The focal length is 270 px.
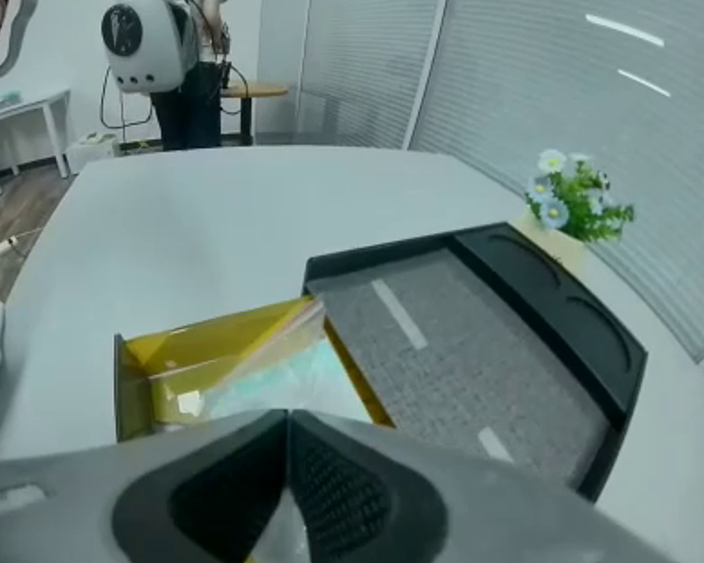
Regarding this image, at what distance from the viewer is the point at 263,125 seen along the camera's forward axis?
93.12 inches

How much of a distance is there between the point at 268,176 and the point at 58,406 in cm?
41.9

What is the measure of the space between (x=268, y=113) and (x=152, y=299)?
2.593 m

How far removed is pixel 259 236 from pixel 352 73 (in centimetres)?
132.4

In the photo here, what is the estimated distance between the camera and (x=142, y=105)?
1.834 meters

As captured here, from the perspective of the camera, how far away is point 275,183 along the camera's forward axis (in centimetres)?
41.0

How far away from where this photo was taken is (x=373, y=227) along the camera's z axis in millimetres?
373

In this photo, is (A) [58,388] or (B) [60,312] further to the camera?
(B) [60,312]

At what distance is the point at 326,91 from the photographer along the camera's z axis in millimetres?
1386

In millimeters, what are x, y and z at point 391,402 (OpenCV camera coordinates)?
(21, 59, 130)

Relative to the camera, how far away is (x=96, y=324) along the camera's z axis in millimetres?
162

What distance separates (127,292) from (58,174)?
301.9cm

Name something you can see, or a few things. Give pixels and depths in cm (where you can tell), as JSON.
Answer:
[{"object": "drawer", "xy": [163, 361], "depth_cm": 14.7}, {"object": "backpack", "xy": [160, 26]}]

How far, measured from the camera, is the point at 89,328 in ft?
0.517

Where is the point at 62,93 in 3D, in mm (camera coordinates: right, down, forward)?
(-2436, -1709, 1245)

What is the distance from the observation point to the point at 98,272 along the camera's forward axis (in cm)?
19.7

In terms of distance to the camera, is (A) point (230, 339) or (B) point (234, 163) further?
(B) point (234, 163)

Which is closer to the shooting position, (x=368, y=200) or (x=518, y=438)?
(x=518, y=438)
